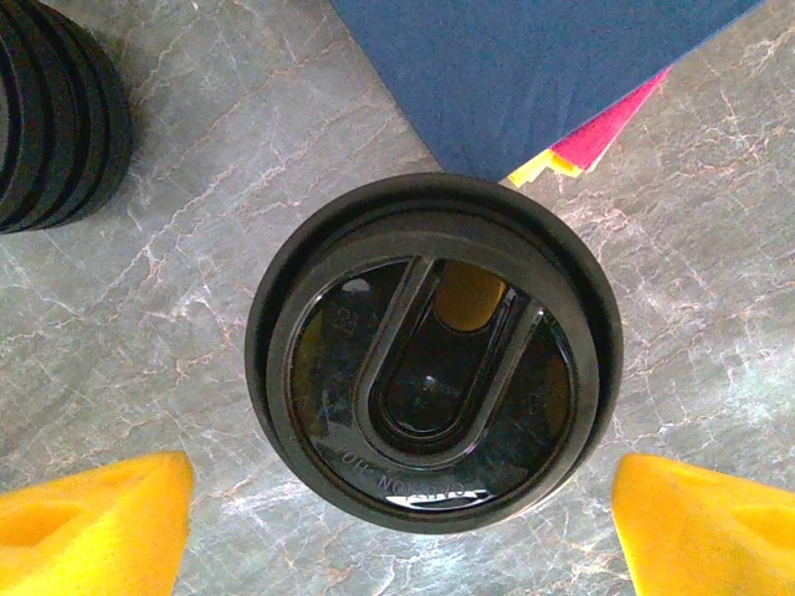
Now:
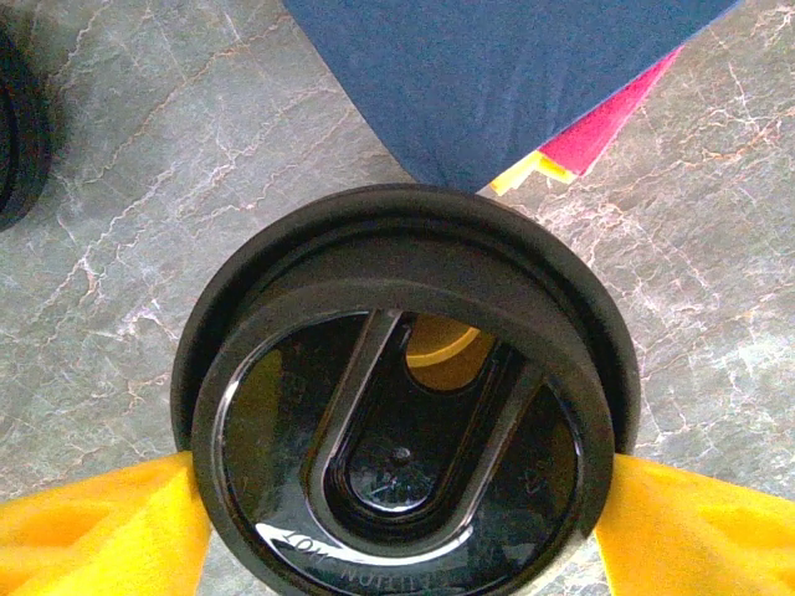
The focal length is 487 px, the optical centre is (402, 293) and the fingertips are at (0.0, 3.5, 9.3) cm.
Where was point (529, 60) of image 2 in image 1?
[544, 75]
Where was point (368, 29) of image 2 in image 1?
[413, 48]
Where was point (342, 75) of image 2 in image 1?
[391, 83]
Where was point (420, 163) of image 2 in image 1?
[452, 157]
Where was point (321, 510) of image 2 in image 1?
[364, 424]
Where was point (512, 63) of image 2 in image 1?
[530, 78]
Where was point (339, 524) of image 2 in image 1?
[378, 437]
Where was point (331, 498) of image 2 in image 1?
[372, 415]
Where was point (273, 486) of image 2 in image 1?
[327, 404]
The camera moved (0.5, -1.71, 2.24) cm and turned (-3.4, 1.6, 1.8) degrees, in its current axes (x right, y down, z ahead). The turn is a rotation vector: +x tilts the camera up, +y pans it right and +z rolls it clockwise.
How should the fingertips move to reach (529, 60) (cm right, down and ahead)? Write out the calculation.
Same point in image 1: (544, 75)
Lens distortion: small
Without the rotation = (544, 75) rotated by (3.4, -1.6, -1.8) degrees = (526, 37)
Disparity in y = 37 - 60 = -23 px
Pixels from centre = 37 - 293 = -256 px
Depth = (focal length × move down - pixels from centre × move ahead) / disparity = (487 × (-1.71) - (-256) × 2.24) / (-23) = (-832.77 - (-573.44)) / (-23) = -259.33 / (-23) = 11.3 cm
Right of the camera = (x - centre x) × depth / focal length = (529 - 402) × 11.3 / 487 = 2.9 cm
Down from the camera = (y - centre y) × depth / focal length = (60 - 293) × 11.3 / 487 = -5.4 cm
From the fingertips = (right, down, depth) - fingertips = (2.9, -5.4, 11.3) - (0.0, 3.5, 9.3) = (2.9, -8.9, 2.0) cm
Would the fingertips close on that exact spot? no
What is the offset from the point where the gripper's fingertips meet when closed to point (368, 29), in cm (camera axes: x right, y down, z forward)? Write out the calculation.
Same point in image 1: (413, 48)
Lens distortion: small
Without the rotation = (413, 48) rotated by (3.4, -1.6, -1.8) degrees = (391, 11)
Disparity in x = 391 - 368 = 23 px
Pixels from centre = 391 - 402 = -11 px
Depth = (focal length × move right - pixels from centre × move ahead) / disparity = (487 × 0.5 - (-11) × 2.24) / 23 = (243.5 - (-24.64)) / 23 = 268.14 / 23 = 11.7 cm
Right of the camera = (x - centre x) × depth / focal length = (368 - 402) × 11.7 / 487 = -0.8 cm
Down from the camera = (y - centre y) × depth / focal length = (29 - 293) × 11.7 / 487 = -6.3 cm
From the fingertips = (right, down, depth) - fingertips = (-0.8, -6.3, 11.7) - (0.0, 3.5, 9.3) = (-0.8, -9.8, 2.4) cm
Would the fingertips close on that exact spot? no
